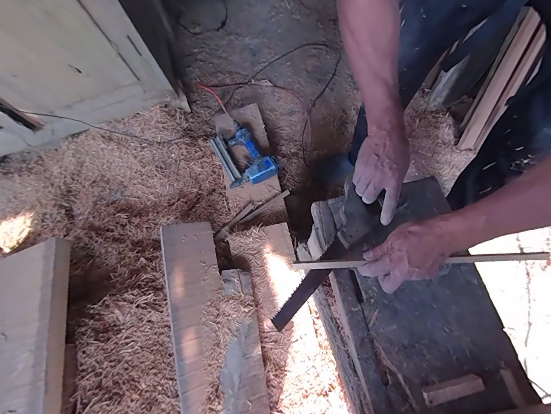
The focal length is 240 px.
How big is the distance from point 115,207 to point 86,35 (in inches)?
20.60

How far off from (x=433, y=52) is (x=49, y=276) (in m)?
0.957

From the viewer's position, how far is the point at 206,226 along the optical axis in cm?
67.7

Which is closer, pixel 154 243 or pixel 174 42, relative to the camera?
pixel 154 243

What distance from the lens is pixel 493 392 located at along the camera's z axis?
38.6cm

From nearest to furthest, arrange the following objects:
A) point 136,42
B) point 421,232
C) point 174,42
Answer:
point 421,232
point 136,42
point 174,42

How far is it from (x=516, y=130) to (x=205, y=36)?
1.484m

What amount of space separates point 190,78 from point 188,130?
0.351m

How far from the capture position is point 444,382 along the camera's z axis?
390 millimetres

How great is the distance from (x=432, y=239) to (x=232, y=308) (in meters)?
0.468

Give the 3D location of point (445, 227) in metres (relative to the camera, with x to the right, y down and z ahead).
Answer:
(0.233, 0.029, 0.337)

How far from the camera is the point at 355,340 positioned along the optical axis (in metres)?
0.414

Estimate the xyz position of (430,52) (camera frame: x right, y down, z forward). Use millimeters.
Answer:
(321, -320, 507)

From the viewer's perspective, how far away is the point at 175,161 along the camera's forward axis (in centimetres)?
90.4

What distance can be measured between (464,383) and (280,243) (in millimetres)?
472

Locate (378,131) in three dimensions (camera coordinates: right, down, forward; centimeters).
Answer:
(17.7, -13.0, 42.2)

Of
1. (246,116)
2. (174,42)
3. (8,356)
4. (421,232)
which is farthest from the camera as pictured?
(174,42)

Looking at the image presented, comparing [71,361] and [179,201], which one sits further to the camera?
[179,201]

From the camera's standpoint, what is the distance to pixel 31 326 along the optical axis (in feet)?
1.664

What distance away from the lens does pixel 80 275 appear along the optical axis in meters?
0.686

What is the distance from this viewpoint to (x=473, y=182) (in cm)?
71.0

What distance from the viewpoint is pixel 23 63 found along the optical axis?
2.124 feet

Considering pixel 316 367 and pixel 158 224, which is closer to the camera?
pixel 316 367
